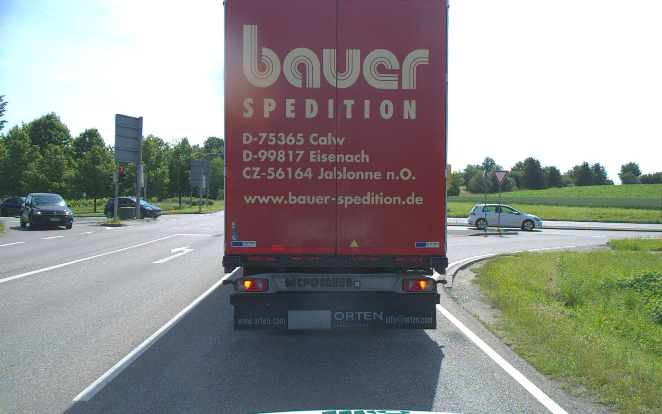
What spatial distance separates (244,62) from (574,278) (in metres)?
9.45

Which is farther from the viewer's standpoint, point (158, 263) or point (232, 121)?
point (158, 263)

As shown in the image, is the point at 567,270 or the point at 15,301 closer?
the point at 15,301

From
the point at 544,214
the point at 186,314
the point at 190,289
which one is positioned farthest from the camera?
the point at 544,214

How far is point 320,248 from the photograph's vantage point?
6.31m

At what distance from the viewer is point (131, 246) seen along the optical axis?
57.4 feet

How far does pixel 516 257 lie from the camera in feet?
53.5

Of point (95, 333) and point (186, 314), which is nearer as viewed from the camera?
point (95, 333)

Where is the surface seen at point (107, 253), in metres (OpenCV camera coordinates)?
(-6.47, 1.33, 15.76)

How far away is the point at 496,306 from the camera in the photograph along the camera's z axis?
349 inches

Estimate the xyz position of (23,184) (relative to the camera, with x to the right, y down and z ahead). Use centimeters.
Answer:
(-3982, -230, 7084)

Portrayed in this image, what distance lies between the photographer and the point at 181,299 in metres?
8.70

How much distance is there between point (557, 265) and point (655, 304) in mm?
6346

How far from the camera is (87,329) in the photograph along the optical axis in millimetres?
6547

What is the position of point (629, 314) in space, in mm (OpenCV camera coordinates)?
(4524, 1635, 8590)

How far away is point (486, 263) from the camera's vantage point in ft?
48.5

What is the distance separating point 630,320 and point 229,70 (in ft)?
20.9

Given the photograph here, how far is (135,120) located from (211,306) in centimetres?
3046

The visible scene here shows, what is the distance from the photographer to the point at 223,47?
618cm

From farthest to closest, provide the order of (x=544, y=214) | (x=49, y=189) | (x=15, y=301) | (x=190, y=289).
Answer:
1. (x=49, y=189)
2. (x=544, y=214)
3. (x=190, y=289)
4. (x=15, y=301)

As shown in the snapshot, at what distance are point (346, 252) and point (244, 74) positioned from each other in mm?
2222

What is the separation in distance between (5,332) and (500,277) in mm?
9213

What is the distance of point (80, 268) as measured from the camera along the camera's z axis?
1229 centimetres
